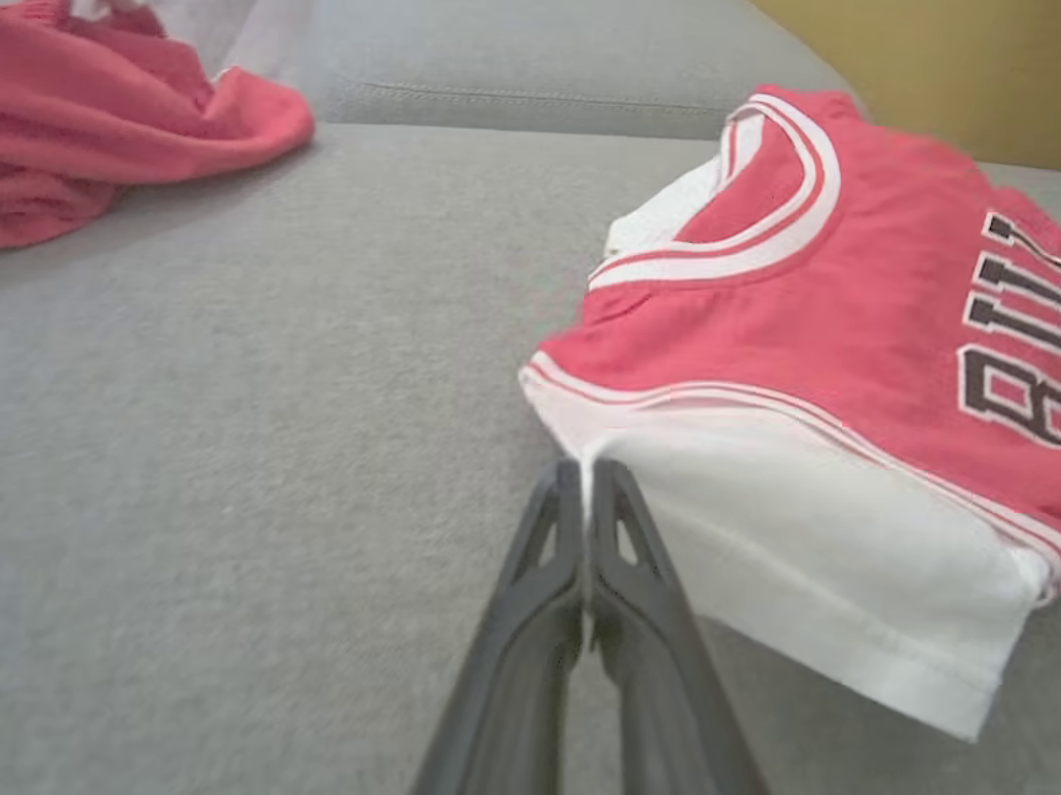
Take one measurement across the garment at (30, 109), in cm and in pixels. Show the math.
Physical size: about 8.0 cm
Edge pixels: (7, 5), (58, 235)
Apparent size = sqrt((58 - 7)^2 + (235 - 5)^2) = 236 px
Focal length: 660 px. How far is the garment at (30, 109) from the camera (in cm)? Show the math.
Depth = focal length * physical size / apparent size = 660 * 8.0 / 236 = 22.4 cm
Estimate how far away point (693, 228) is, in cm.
25.1
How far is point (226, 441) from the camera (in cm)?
19.0
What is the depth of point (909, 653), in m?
0.137
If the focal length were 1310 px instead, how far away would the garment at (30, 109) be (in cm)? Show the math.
Depth = focal length * physical size / apparent size = 1310 * 8.0 / 236 = 44.4 cm
